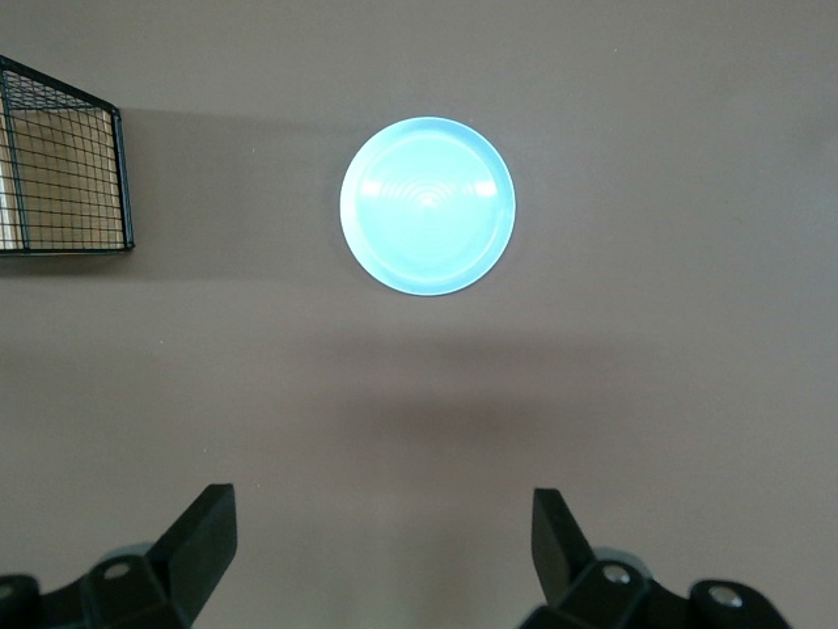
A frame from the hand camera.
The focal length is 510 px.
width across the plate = 19 centimeters
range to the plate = 55 centimeters
